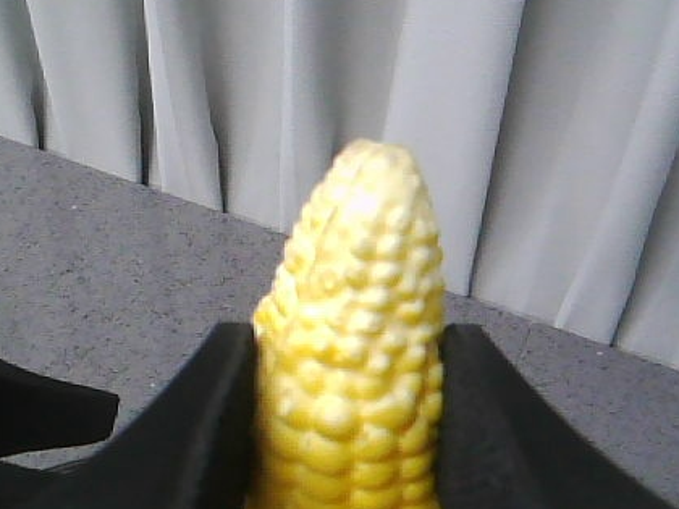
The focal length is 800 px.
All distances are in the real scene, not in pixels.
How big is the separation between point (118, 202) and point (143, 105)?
0.312 feet

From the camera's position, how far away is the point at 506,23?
1.586 ft

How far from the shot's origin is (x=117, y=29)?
638 mm

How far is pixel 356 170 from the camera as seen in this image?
10.7cm

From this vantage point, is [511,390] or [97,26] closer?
[511,390]

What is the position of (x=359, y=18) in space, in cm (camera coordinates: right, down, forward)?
(1.4, -16.4, 54.4)

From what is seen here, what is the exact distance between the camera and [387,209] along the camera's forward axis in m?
0.102

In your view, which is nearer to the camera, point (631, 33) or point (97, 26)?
point (631, 33)

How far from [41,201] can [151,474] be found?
2.300ft

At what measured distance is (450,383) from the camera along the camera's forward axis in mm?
97

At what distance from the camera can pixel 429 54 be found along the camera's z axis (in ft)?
1.744

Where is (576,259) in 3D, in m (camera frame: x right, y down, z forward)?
(0.181, 0.003, 0.614)

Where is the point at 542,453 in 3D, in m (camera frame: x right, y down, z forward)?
(0.020, 0.019, 0.080)

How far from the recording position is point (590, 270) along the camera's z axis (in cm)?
61.2

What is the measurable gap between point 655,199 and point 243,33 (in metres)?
0.322

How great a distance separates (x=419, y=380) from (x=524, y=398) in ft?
0.043

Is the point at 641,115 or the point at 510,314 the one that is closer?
the point at 641,115

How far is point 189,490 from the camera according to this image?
7.5 cm

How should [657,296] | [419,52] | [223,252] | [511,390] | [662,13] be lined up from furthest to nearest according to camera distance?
[223,252], [657,296], [419,52], [662,13], [511,390]

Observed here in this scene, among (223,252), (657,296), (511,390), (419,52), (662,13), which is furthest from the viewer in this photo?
(223,252)

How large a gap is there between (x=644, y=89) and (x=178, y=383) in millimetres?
472

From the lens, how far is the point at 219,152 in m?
0.701
